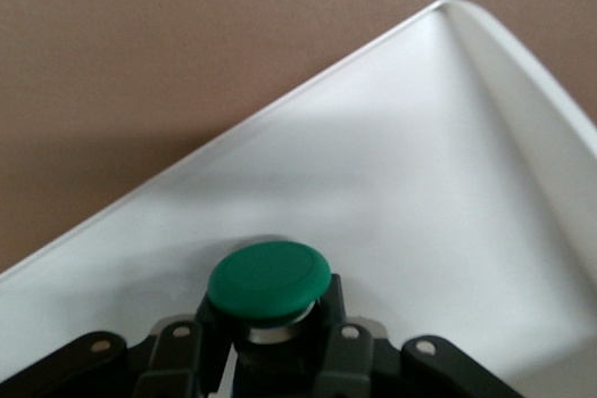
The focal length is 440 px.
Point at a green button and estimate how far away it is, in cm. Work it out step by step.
Position in the image: (268, 280)
Edge pixels: (209, 280), (330, 280)
Span in the image = 330 - 209 = 121 px
Real span ~ 3.8 cm
Depth = focal length * real span / span in the image = 440 * 3.8 / 121 = 13.8 cm
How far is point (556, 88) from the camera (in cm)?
20.9
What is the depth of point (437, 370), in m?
0.101
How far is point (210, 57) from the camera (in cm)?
23.6
